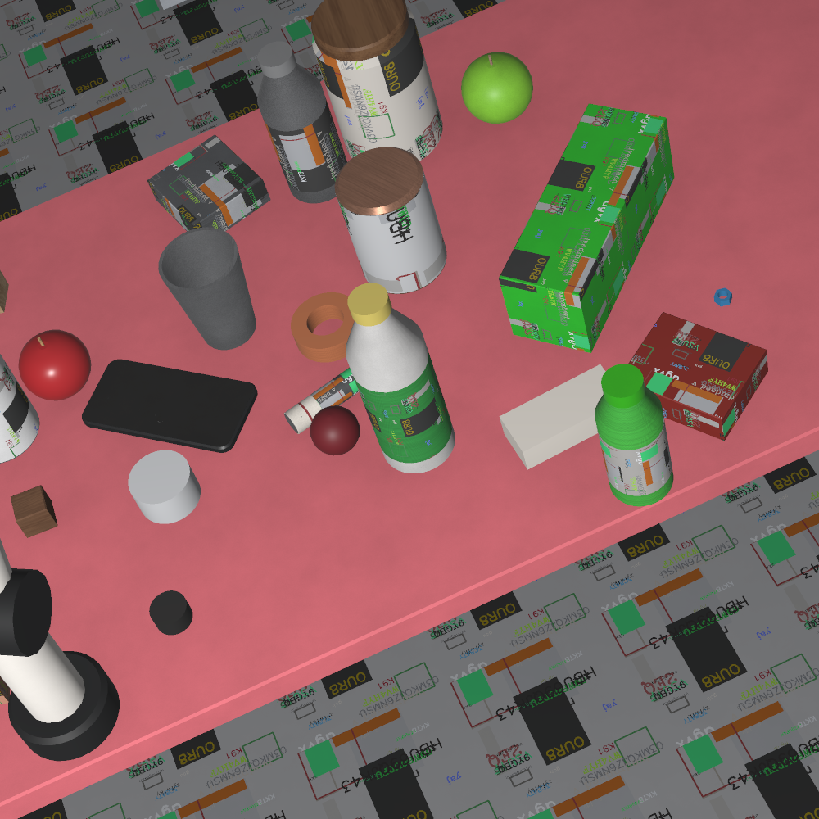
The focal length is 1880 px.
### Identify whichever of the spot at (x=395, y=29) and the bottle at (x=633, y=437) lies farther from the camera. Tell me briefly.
The spot at (x=395, y=29) is deeper.

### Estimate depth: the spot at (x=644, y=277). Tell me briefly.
Maybe 1.55 m.

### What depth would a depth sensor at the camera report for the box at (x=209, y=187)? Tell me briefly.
I'd say 1.68 m.

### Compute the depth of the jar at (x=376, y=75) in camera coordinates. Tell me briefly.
The depth is 1.58 m.

